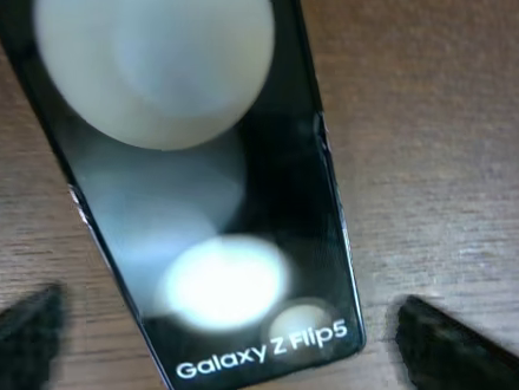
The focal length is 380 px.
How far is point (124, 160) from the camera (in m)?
0.104
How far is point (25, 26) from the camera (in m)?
0.091
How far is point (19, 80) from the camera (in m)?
0.097
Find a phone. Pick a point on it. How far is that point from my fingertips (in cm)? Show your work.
Where the fingertips would meet: pixel (234, 313), depth ≈ 9.5 cm
Phone: pixel (215, 218), depth ≈ 11.2 cm
Forward = object depth - fingertip depth = 11.2 - 9.5 = 1.7 cm
Right of the fingertips ≈ -0.6 cm
Down from the fingertips ≈ -2.2 cm
Total distance = √(forward² + right² + down²) = √(1.7² + (-0.6)² + (-2.2)²) = 2.8 cm
